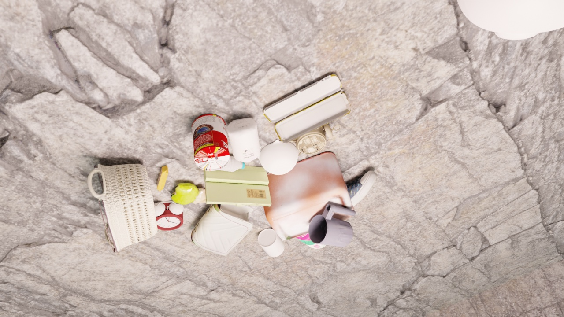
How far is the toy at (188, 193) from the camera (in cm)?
120.8
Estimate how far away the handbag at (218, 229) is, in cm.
131.6
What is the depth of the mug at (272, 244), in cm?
148.2
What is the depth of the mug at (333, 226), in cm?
117.2
